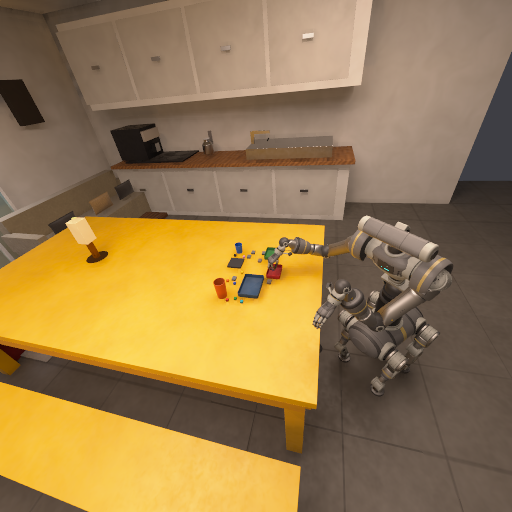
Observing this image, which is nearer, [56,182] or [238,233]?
[238,233]

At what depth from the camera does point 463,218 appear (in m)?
3.54

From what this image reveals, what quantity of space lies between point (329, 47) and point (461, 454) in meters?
3.70

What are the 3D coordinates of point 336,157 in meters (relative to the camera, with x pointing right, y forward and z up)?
(1.116, 3.354, 1.365)

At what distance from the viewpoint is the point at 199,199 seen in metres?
4.22

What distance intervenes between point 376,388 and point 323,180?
274.2cm

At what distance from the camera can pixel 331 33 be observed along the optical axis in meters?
2.57

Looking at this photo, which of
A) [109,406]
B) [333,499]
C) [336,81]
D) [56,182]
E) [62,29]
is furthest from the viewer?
[56,182]

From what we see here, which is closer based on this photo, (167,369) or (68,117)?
(167,369)

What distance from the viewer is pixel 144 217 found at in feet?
11.82

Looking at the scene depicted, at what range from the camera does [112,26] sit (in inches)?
118.21

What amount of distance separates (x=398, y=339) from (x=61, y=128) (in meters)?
5.56

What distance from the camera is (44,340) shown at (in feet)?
4.87

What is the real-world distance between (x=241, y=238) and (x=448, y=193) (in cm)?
366.2

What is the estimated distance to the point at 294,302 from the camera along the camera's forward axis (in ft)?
5.05

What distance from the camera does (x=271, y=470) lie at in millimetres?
1124

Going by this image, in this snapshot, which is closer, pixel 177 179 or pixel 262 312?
pixel 262 312

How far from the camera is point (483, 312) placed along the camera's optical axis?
224.7cm

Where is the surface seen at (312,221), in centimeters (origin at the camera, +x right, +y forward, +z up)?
(90.5, 387.7, 55.3)

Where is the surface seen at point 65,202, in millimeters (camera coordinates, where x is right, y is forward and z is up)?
(-2814, 3574, 790)

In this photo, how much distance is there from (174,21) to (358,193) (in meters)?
3.45

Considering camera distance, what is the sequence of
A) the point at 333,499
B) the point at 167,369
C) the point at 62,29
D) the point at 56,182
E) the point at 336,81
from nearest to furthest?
the point at 167,369 → the point at 333,499 → the point at 336,81 → the point at 62,29 → the point at 56,182

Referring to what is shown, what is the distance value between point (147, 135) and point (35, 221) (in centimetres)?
206.9
